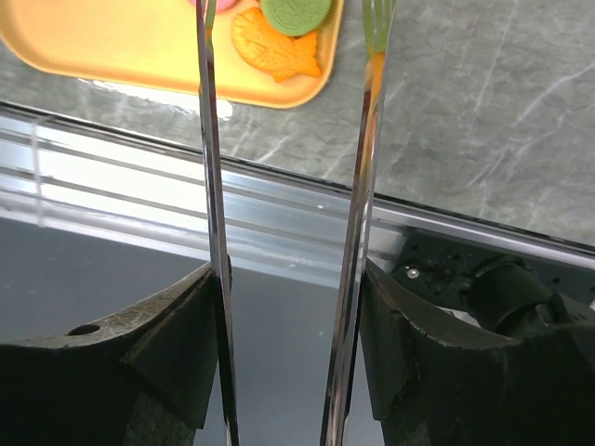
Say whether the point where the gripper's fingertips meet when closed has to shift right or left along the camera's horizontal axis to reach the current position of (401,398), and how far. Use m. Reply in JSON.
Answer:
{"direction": "right", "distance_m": 0.027}

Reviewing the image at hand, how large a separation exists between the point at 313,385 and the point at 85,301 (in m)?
0.246

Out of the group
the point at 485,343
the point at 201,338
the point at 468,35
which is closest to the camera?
the point at 485,343

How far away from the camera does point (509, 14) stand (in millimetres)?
244

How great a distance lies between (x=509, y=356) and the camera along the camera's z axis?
1.65 inches

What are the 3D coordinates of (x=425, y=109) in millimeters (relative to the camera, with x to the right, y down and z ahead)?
(90, -83, 272)

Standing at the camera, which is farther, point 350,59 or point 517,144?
point 517,144

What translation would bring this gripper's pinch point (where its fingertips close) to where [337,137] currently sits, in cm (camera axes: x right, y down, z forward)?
(3.1, -8.3, 13.1)

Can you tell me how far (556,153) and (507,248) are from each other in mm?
89

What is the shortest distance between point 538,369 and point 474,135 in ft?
0.910

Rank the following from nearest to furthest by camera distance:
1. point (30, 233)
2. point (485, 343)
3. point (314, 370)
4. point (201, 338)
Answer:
1. point (485, 343)
2. point (201, 338)
3. point (30, 233)
4. point (314, 370)

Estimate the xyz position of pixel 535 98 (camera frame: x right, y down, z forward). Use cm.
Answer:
(17.1, -9.1, 26.8)

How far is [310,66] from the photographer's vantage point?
245 mm

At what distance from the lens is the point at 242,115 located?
0.272 m

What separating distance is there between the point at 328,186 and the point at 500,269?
0.164 m

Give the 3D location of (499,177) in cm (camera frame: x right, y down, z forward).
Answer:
(15.9, -3.6, 29.6)

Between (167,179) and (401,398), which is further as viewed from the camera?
(167,179)

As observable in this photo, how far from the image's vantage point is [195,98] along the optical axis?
265mm

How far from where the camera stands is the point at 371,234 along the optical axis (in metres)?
0.319

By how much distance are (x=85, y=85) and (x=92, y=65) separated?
0.017 meters

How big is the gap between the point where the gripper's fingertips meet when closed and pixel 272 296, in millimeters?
204

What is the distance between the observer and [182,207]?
0.998ft

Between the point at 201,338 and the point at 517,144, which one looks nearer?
the point at 201,338

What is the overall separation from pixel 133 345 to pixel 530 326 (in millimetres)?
240

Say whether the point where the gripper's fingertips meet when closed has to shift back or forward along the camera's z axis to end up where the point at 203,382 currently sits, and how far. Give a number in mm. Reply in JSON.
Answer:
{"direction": "back", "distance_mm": 36}

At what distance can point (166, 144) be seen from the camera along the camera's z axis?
0.282 metres

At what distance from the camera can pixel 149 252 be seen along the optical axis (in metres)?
0.322
